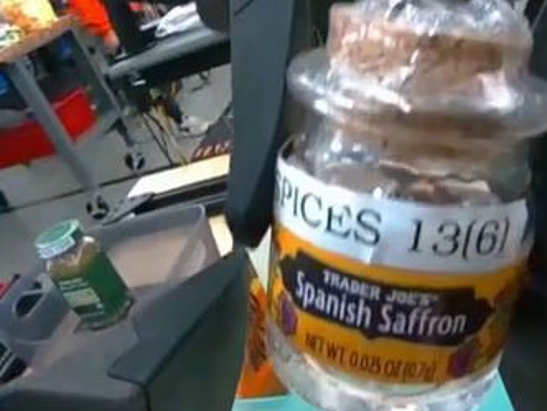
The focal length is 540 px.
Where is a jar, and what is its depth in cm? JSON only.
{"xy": [402, 223], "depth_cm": 6.5}
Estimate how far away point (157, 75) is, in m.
1.027
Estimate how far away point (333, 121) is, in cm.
6.9
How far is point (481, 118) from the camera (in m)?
0.063
